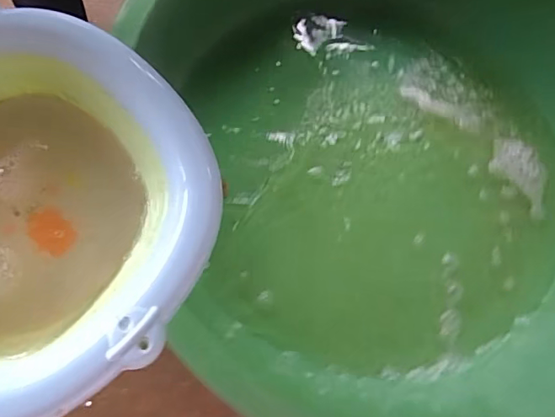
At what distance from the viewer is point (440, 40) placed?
896 millimetres

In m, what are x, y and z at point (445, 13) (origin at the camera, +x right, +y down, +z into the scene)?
(0.262, -0.321, 0.884)

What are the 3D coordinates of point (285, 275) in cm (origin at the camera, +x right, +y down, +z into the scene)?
(0.2, 8.4, 77.4)

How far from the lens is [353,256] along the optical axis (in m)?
0.80

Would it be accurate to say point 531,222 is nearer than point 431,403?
No

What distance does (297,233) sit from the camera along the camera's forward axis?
0.79m

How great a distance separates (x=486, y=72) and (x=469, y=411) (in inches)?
19.07

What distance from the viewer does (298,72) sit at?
86.3cm

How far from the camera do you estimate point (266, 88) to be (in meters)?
0.84

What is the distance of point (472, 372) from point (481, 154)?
0.997 ft

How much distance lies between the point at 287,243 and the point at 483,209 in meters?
0.29

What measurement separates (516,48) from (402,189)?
0.909 feet

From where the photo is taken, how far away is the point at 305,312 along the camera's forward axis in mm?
766

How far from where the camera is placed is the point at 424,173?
33.42 inches

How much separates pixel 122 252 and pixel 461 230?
558 mm

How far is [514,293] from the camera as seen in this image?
0.83 m

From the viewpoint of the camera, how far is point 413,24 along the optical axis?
0.90 m

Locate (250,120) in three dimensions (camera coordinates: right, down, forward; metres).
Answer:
(-0.046, -0.143, 0.821)

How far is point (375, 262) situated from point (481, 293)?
0.15 m

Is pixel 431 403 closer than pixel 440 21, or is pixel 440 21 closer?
pixel 431 403
